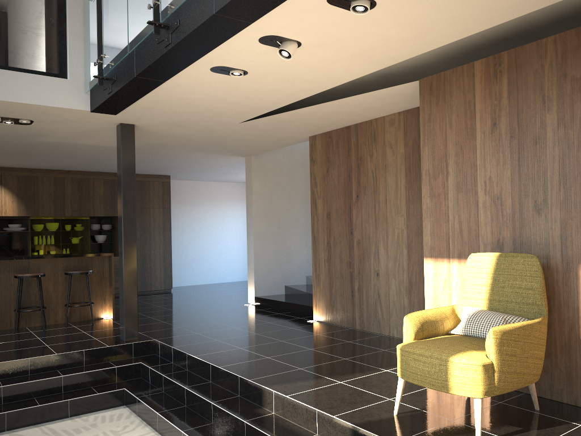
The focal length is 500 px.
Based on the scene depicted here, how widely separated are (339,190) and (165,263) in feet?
19.9

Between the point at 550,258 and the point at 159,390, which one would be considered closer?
the point at 550,258

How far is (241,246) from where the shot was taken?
13.8 metres

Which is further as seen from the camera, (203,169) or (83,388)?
(203,169)

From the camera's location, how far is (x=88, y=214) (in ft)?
34.9

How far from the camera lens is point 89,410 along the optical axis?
5.25 metres

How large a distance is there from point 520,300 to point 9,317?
267 inches

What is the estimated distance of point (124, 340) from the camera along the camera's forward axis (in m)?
6.18

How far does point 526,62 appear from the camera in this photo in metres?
3.86

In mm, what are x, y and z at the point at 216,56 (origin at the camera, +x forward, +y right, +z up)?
(3980, -586, 1332)

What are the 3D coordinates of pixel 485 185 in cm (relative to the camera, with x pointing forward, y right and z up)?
(416, 162, 32)

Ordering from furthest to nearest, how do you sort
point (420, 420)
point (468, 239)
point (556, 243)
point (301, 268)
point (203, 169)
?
point (203, 169) → point (301, 268) → point (468, 239) → point (556, 243) → point (420, 420)

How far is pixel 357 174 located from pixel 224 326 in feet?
9.18

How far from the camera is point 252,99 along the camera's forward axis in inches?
207

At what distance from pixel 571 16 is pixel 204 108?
11.8 feet

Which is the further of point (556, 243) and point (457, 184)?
point (457, 184)

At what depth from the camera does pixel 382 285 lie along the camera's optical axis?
6.23 m

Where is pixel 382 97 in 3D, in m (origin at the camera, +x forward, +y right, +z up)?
(5.31, 0.97, 1.35)

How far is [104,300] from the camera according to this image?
26.2ft

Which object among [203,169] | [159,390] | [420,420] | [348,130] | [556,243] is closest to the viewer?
[420,420]

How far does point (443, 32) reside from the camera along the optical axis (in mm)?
3593

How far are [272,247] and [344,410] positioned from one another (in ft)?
18.9

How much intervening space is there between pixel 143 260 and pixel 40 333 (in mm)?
4525
